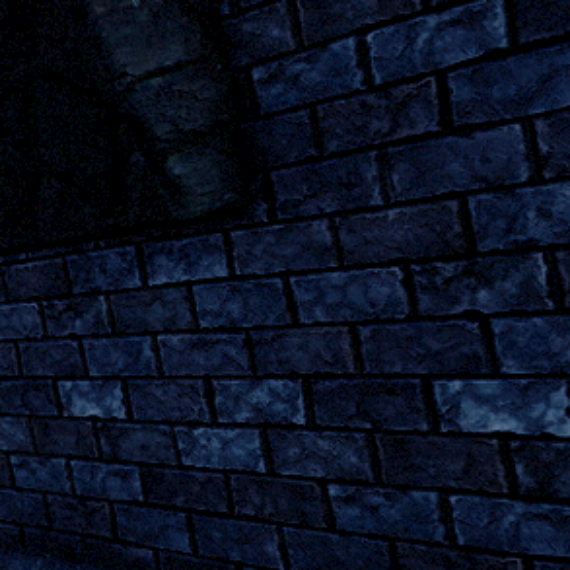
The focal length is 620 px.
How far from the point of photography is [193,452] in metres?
2.19

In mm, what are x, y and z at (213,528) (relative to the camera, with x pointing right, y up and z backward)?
(-211, -761, -2207)

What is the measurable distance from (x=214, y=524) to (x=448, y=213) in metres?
1.32

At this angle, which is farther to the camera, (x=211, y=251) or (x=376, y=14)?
(x=211, y=251)

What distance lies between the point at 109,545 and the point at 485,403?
5.31 feet

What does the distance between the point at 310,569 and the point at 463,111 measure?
4.64 ft

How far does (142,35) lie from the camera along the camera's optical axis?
1.51 metres

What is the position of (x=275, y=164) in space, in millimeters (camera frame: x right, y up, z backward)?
(-22, 347, -1744)

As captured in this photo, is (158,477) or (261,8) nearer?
(261,8)

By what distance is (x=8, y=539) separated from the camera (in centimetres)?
293

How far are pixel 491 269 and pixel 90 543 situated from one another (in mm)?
1924

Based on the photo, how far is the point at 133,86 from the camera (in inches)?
58.4

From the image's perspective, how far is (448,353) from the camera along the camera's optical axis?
1570 millimetres

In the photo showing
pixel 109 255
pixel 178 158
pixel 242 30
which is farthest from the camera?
pixel 109 255

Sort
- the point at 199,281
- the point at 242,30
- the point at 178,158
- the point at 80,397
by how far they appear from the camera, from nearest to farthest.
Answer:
the point at 178,158 → the point at 242,30 → the point at 199,281 → the point at 80,397

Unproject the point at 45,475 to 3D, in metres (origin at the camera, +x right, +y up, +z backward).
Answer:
(-0.89, -0.70, -2.69)

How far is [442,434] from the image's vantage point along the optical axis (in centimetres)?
163

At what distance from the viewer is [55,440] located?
103 inches

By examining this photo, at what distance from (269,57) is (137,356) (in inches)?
44.1

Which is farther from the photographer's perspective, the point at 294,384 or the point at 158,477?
the point at 158,477

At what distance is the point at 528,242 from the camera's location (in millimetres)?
1383

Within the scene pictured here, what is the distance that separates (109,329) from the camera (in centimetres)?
230

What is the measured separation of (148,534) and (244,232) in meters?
1.18
